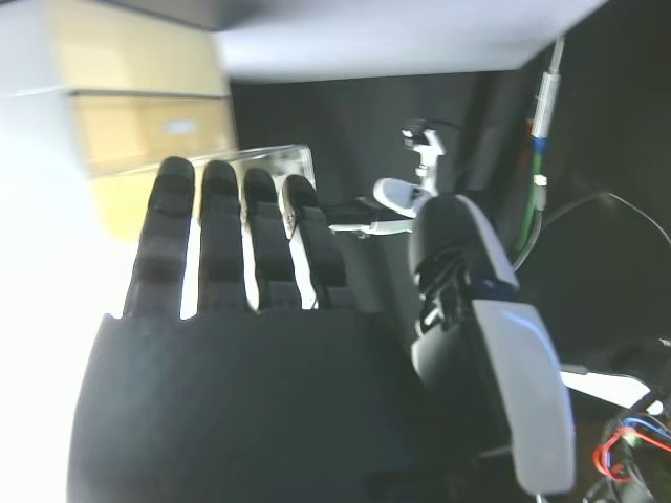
So how far away from us is the spot at x=286, y=51 in this picture? Don't use digits.
Answer: forty-four centimetres
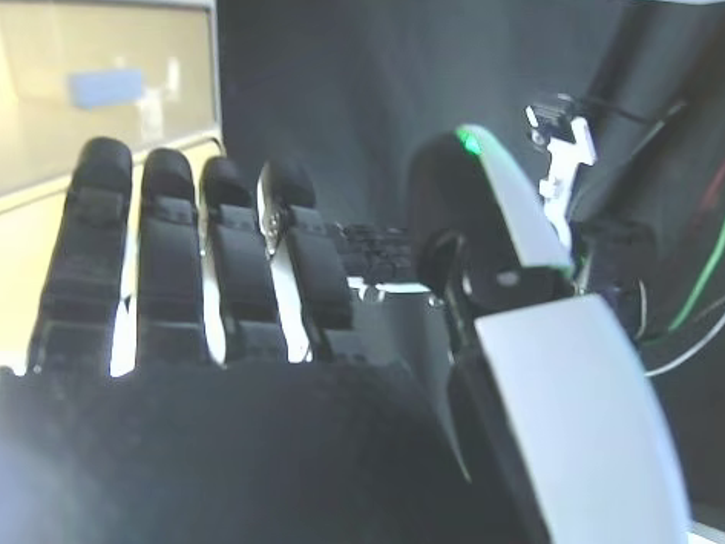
So how far away from us is the spot at x=397, y=186 in this picture? Don't use digits.
Answer: seventy-five centimetres
